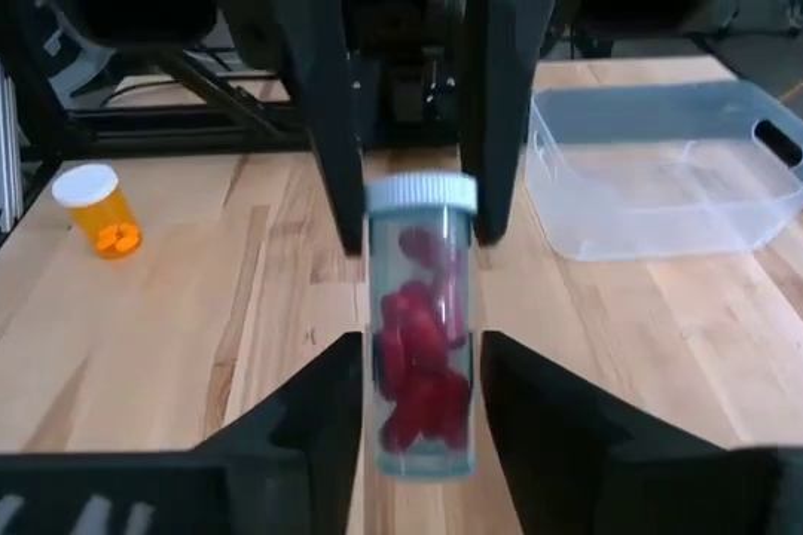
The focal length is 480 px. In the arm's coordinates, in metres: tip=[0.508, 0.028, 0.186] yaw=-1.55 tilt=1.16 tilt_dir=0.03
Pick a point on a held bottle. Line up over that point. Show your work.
Held bottle: at (421, 342)
Going straight down, the gripper lands at: (428, 348)
Error right in the image ≈ -0.002 m
Error up in the image ≈ -0.008 m
Image right, in the arm's axes = (cos(yaw), sin(yaw)) = (cos(-1.55), sin(-1.55)) = (0.021, -1.000)
Image up, in the arm's axes = (-sin(yaw), cos(yaw)) = (1.000, 0.021)
Move = error right × image right + error up × image up = -0.002 × (0.021, -1.000) + (-0.008) × (1.000, 0.021) = (-0.008, 0.002) m
New position = tip + move = (0.508, 0.028) + (-0.008, 0.002) = (0.500, 0.030) m
Distance to move = √((-0.008)² + 0.002²) = 0.008 m
Lined up before moving (within 0.02 m)? 0.008 < 0.02, so yes
